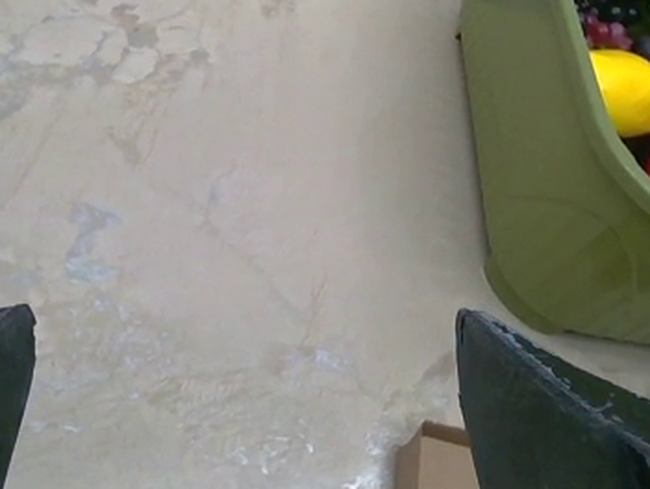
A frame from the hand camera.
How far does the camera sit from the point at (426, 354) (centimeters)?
47.9 cm.
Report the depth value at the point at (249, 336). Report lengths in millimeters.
Roughly 444 mm from the viewpoint.
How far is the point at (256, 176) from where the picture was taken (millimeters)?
506 mm or so.
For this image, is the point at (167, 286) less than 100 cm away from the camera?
yep
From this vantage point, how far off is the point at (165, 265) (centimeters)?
The camera is 44.9 cm from the point at (165, 265).
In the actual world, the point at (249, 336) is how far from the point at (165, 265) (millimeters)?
About 68 mm apart.
